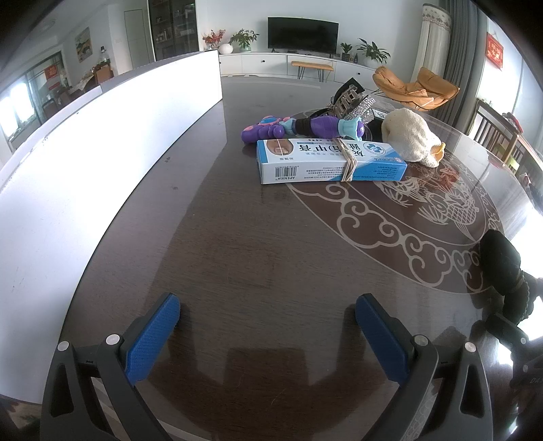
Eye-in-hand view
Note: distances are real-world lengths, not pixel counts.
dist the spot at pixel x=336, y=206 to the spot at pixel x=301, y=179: 4 cm
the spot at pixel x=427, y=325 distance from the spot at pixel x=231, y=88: 55 cm
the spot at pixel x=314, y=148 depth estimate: 18 cm
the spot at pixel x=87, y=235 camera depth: 13 cm
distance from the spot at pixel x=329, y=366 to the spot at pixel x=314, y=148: 18 cm
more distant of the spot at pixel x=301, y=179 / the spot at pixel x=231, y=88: The spot at pixel x=231, y=88
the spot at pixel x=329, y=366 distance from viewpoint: 10 cm
